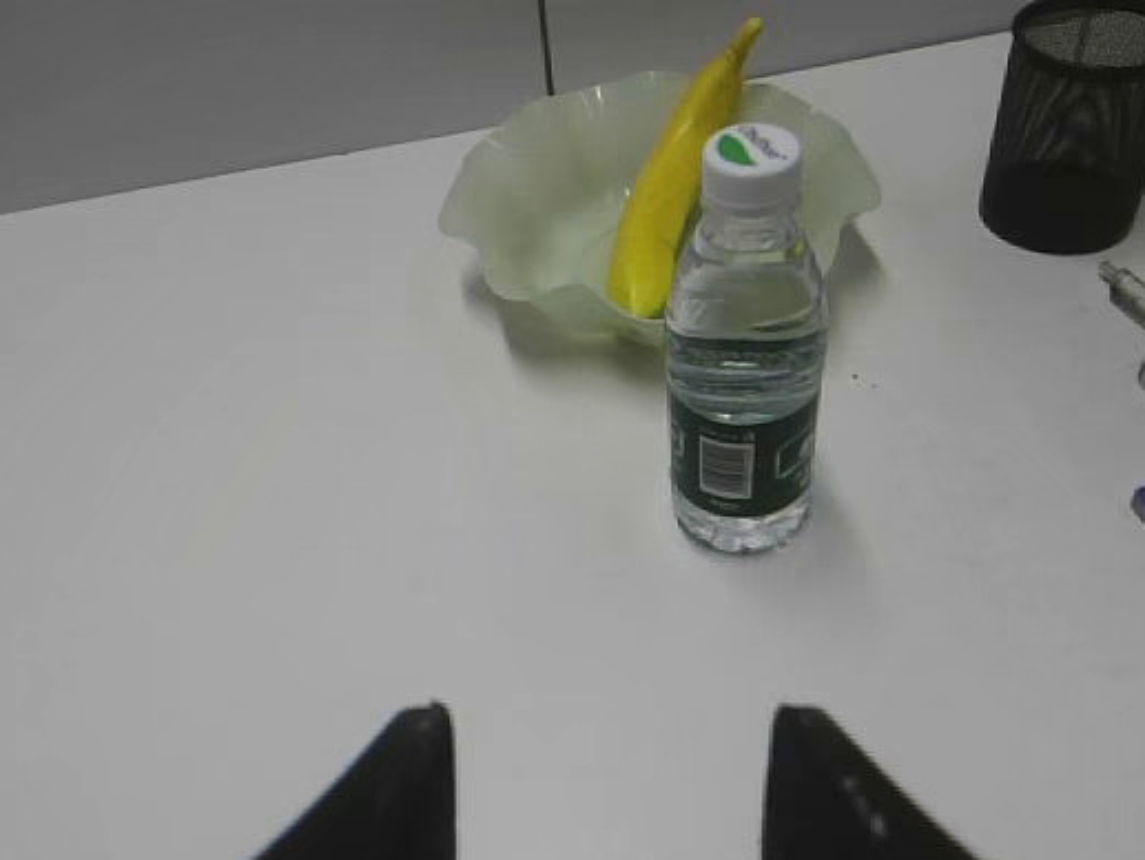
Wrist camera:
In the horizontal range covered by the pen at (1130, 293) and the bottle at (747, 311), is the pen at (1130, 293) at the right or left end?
Right.
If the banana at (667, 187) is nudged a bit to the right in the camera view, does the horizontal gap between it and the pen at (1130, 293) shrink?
Yes.
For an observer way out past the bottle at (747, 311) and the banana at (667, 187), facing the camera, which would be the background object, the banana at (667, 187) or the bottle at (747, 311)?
The bottle.
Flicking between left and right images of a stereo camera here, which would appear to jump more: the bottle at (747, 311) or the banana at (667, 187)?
The bottle.
